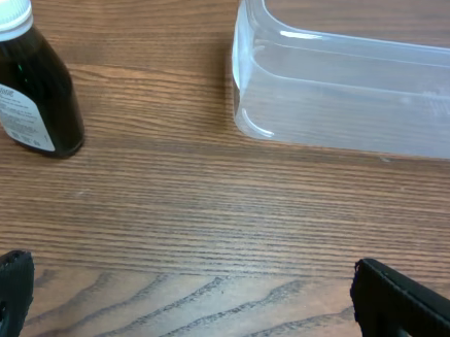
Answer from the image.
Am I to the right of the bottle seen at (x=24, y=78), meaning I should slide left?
yep

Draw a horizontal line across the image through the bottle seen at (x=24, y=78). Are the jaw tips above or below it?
below

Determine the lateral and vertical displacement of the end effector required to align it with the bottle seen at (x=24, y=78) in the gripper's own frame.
0.083 m to the left / 0.033 m up

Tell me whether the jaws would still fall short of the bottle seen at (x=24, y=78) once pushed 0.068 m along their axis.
yep

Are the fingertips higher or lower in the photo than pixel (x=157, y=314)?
higher

